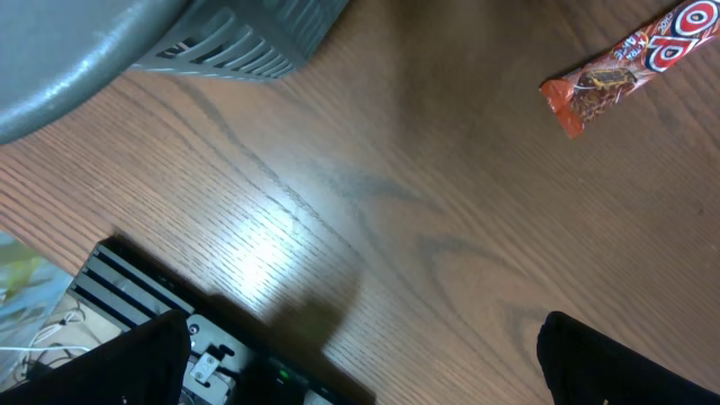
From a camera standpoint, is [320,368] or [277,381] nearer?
[277,381]

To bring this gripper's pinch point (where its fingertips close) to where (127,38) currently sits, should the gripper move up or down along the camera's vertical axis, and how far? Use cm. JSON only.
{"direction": "up", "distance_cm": 5.9}

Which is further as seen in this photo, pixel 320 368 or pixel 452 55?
pixel 320 368

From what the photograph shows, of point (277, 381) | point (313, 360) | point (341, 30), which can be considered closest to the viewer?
point (341, 30)

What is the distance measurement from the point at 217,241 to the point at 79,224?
0.439 ft

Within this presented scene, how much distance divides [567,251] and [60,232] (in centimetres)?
48.3

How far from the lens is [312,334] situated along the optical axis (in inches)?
14.18

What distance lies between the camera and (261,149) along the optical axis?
0.329 metres

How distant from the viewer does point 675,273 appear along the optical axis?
13.54 inches

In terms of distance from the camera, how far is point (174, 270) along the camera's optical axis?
351 millimetres

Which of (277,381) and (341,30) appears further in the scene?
(277,381)

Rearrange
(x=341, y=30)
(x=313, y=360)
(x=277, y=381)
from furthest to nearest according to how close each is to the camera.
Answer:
(x=313, y=360) → (x=277, y=381) → (x=341, y=30)

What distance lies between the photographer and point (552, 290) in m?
0.349

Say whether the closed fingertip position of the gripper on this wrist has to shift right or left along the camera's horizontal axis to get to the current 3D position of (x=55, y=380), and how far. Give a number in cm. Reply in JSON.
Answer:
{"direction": "left", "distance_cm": 5.0}

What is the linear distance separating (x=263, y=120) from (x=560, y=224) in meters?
0.287

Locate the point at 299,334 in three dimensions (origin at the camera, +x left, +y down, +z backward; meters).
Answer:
(0.062, 0.130, -0.360)

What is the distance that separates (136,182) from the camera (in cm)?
33.7

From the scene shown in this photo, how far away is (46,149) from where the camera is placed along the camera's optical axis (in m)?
0.333

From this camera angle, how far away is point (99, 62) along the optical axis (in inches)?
2.19

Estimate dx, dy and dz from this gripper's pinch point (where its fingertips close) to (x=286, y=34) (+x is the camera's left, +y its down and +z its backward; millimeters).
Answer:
(35, -114, -77)

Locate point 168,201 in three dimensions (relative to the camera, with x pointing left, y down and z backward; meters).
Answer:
(0.182, -0.001, -0.339)

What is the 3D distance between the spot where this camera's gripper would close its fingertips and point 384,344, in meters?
0.287

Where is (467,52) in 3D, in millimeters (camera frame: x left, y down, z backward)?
(-90, -130, -312)

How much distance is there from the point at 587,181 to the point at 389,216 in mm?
183

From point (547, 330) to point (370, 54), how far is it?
0.276 meters

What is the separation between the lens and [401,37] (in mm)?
311

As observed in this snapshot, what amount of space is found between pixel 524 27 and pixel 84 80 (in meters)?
0.336
